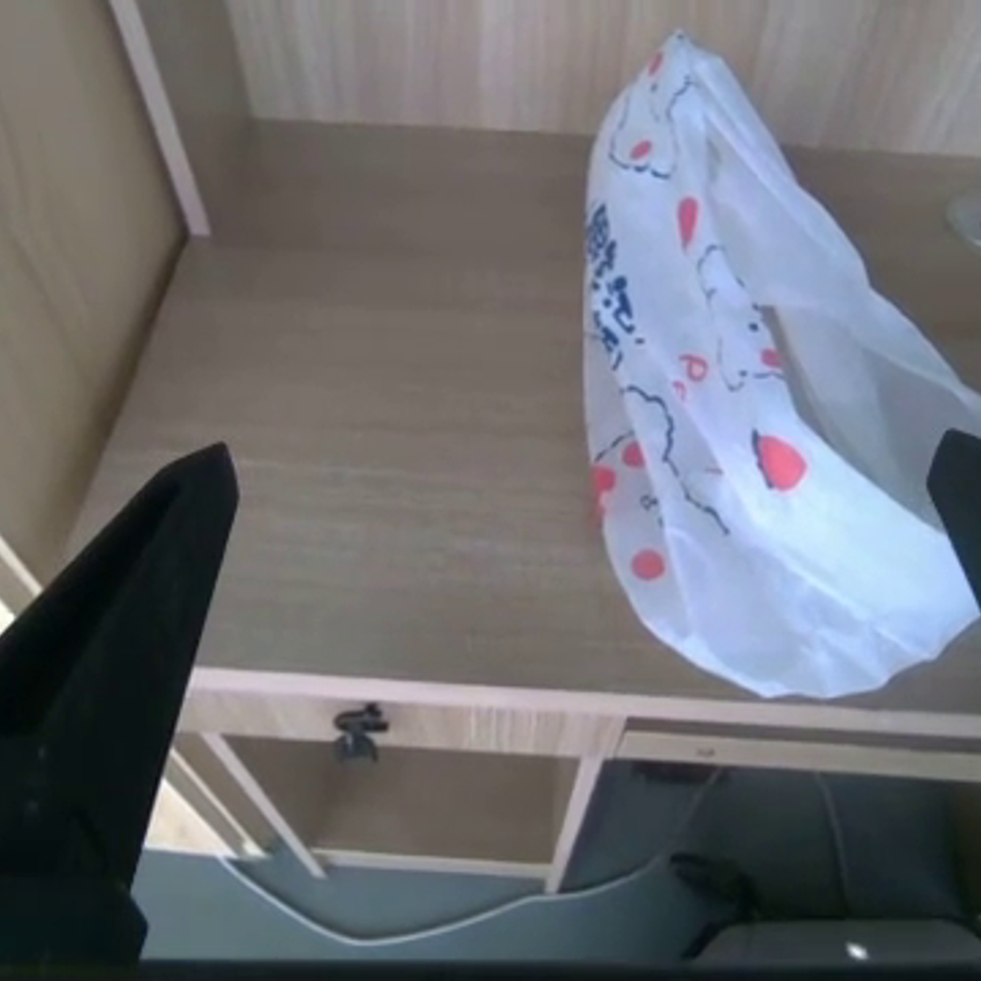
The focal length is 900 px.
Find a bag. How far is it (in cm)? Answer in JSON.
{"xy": [777, 399], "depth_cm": 39.6}
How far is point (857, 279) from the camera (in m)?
0.55
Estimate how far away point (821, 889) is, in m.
1.06
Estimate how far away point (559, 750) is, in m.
0.58
